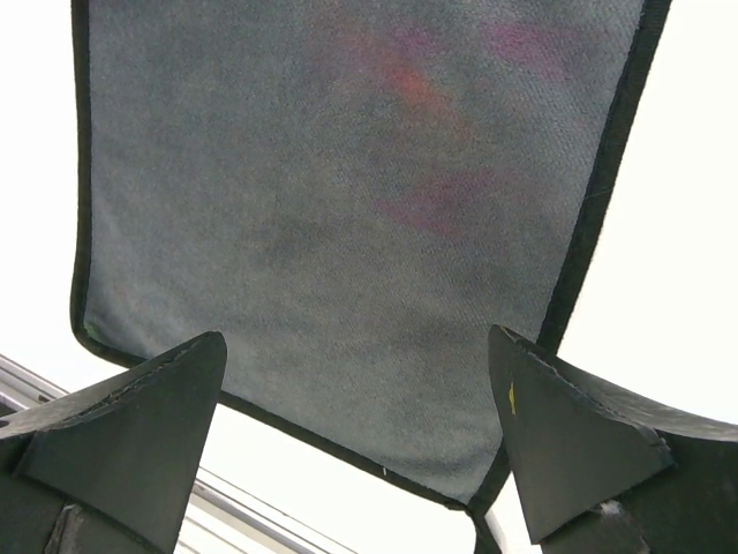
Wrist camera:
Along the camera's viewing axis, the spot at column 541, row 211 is 18.2 cm out.
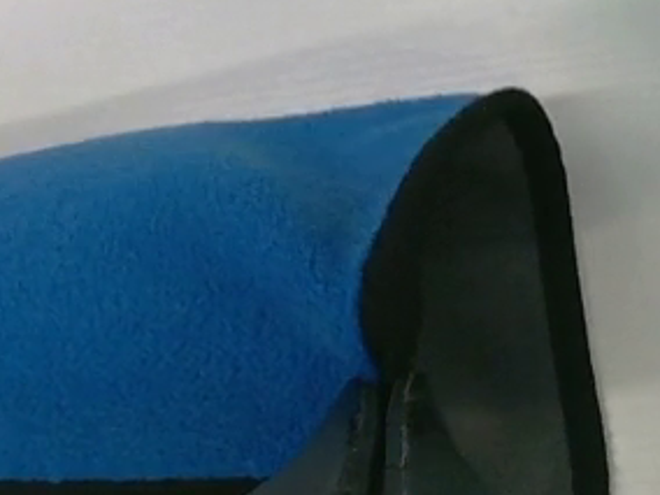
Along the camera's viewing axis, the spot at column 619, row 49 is 22.6 cm out.
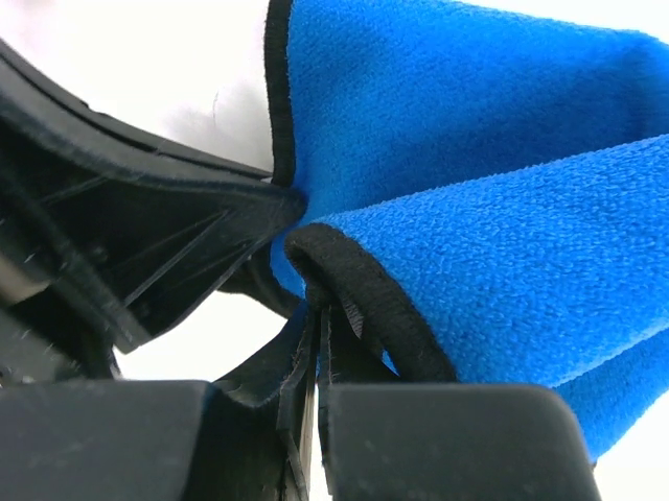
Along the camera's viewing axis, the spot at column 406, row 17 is 12.3 cm out.
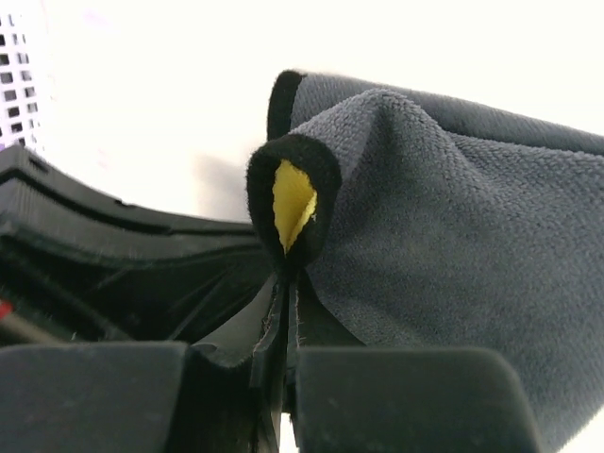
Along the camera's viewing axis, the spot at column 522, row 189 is 11.1 cm out.
